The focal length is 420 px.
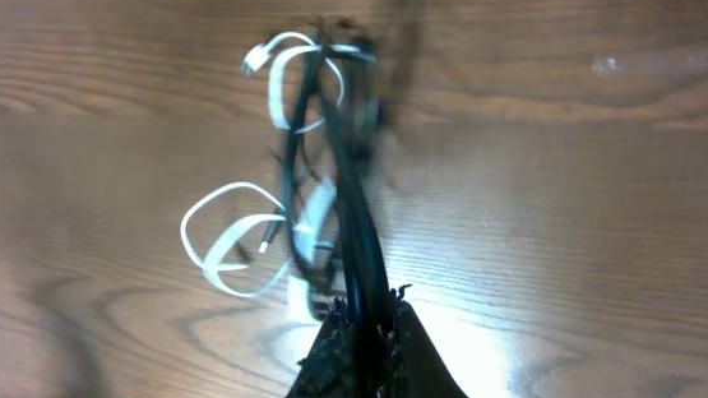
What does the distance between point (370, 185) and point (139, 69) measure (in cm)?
26.0

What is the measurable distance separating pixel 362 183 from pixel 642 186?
0.210m

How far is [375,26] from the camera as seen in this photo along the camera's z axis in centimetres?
33.3

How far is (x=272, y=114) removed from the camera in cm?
37.2

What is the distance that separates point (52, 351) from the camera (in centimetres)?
50.3

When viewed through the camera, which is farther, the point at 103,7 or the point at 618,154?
the point at 103,7

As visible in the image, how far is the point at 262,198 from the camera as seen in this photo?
38.8cm

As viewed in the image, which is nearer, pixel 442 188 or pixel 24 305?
pixel 442 188

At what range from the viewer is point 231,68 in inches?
14.84

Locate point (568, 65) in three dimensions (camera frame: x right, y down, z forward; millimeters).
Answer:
(157, -97, 297)

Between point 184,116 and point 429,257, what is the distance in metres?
0.266

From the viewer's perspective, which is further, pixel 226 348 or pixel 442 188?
pixel 226 348

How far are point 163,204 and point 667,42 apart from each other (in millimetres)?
448

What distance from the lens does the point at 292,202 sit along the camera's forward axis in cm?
37.9

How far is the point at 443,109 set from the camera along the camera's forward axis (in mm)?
327

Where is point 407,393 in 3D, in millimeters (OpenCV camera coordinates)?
(8, 28, 61)

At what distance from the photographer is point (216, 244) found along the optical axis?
16.18 inches

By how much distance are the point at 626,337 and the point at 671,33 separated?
0.222 m

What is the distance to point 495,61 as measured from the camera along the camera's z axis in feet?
1.019

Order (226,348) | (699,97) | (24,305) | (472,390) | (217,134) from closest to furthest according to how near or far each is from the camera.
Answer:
(699,97), (472,390), (217,134), (226,348), (24,305)

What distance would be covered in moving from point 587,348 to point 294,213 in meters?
0.266

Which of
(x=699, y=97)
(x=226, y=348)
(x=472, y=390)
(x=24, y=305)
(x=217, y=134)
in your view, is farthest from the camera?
(x=24, y=305)

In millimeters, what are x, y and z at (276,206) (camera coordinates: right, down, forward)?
(-72, 6, 385)
